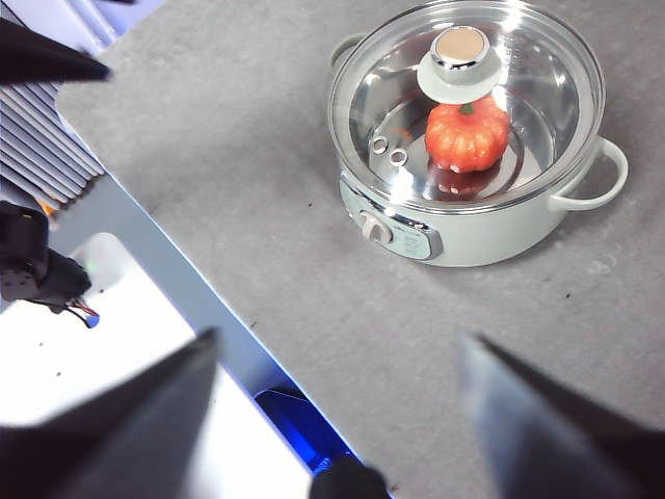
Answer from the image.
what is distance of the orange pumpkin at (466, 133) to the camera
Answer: approx. 0.448 meters
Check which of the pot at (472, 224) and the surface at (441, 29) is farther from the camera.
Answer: the surface at (441, 29)
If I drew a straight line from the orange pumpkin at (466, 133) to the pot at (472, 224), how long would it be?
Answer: approx. 0.105 meters
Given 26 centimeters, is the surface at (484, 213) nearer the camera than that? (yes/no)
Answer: no
